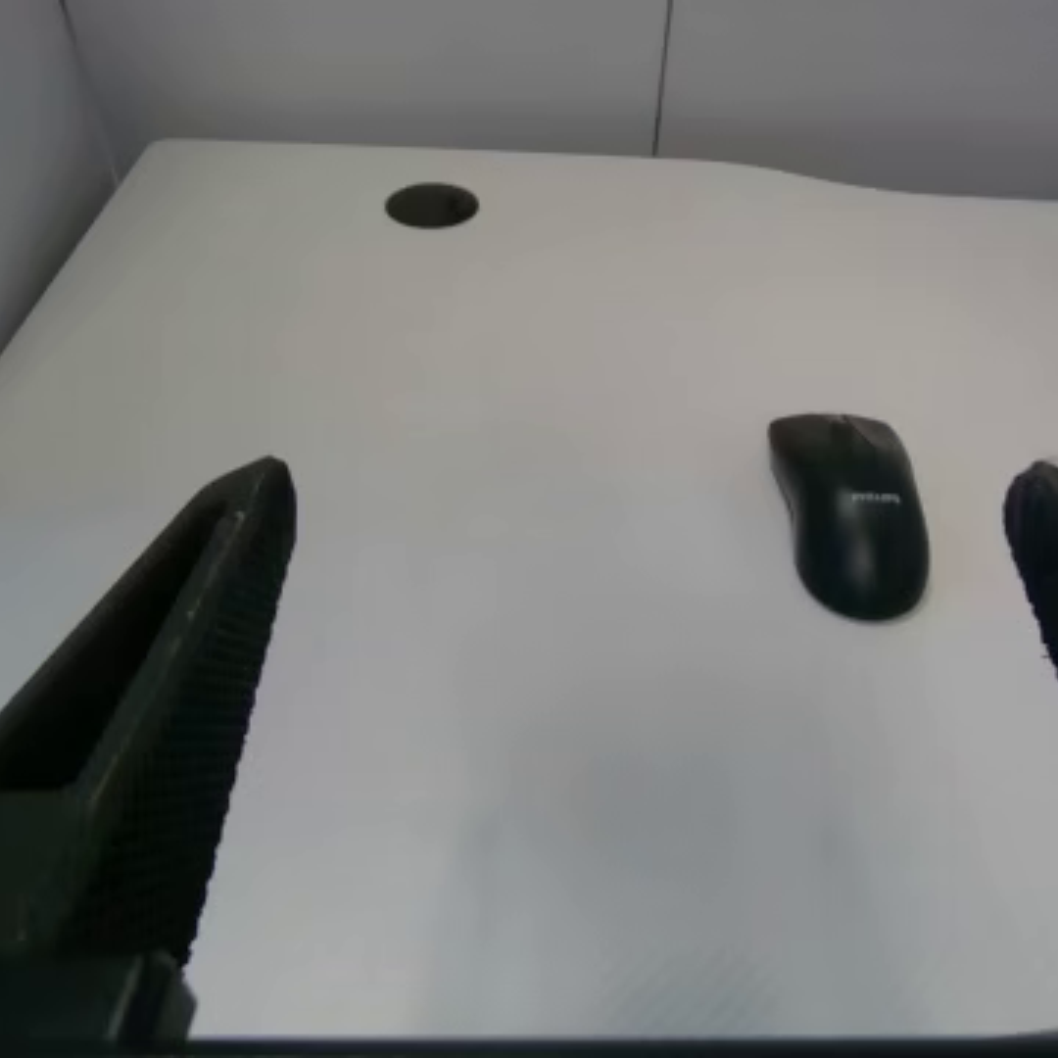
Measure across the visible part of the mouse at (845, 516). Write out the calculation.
Actual size ≈ 5.1 cm
Edge pixels: (795, 529), (918, 498)
Size in pixels = √((918 − 795)² + (529 − 498)²) = 127 px
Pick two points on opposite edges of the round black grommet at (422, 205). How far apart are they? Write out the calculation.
Actual size ≈ 5.7 cm
Edge pixels: (386, 205), (477, 205)
Size in pixels = 477 − 386 = 91 px
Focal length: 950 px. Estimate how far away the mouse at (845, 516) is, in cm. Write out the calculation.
Distance from the camera = focal length × actual size / size in pixels = 950 × 5.1 / 127 = 38.1 cm
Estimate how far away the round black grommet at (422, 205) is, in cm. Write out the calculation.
Distance from the camera = focal length × actual size / size in pixels = 950 × 5.7 / 91 = 59.5 cm
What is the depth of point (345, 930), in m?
0.287
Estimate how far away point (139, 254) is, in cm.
54.8
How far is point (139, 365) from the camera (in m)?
0.475
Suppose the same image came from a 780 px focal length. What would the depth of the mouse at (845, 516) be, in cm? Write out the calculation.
Distance from the camera = focal length × actual size / size in pixels = 780 × 5.1 / 127 = 31.3 cm
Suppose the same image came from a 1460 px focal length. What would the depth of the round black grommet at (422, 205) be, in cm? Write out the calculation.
Distance from the camera = focal length × actual size / size in pixels = 1460 × 5.7 / 91 = 91.5 cm
